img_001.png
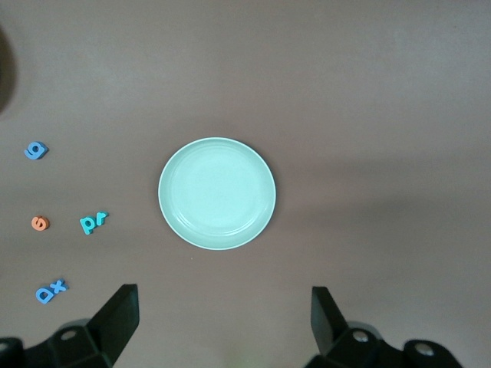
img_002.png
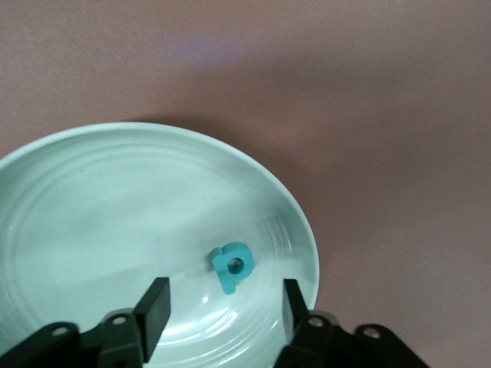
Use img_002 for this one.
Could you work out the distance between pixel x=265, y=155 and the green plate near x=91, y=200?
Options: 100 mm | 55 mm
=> 100 mm
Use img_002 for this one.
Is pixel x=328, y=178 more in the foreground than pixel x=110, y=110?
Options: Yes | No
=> No
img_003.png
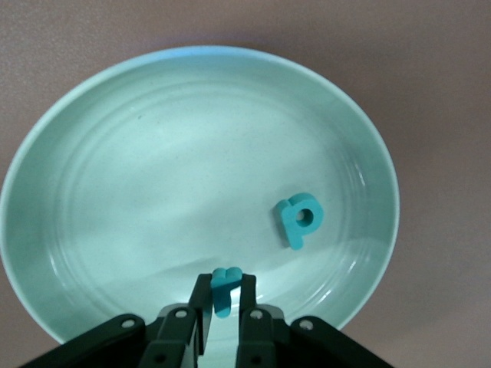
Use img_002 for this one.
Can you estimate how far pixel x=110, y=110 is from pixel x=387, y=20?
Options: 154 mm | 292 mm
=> 154 mm
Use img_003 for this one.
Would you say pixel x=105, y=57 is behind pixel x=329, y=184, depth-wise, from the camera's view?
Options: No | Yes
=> No
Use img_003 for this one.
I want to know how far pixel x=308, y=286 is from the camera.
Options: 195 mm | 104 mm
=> 195 mm
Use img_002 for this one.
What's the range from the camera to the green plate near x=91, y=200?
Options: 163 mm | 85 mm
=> 163 mm
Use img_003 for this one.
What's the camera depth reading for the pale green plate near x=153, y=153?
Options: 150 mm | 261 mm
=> 150 mm
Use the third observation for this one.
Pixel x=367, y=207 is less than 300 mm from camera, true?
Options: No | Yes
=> Yes
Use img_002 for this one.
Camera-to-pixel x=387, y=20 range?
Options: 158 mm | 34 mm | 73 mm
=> 158 mm
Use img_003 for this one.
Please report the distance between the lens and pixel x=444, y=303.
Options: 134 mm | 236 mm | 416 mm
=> 236 mm
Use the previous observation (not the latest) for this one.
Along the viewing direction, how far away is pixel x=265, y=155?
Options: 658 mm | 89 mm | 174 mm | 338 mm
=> 174 mm
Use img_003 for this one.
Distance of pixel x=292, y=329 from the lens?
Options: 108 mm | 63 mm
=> 108 mm
